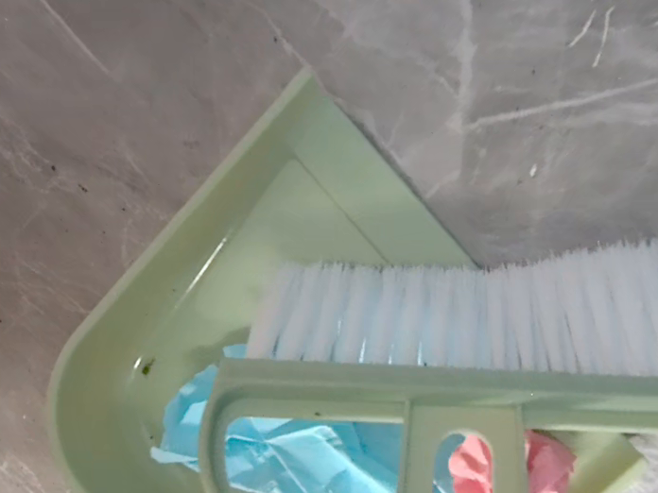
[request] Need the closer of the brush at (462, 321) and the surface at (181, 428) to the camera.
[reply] The brush at (462, 321), it seems.
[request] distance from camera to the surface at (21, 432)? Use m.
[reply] About 0.257 m from the camera.
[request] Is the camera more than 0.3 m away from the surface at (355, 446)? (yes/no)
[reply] No.
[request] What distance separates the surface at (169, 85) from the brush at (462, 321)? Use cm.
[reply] That's roughly 11.4 cm.
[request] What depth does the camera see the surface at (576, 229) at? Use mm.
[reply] Looks like 157 mm.
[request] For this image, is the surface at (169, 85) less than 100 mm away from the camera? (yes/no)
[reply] No.
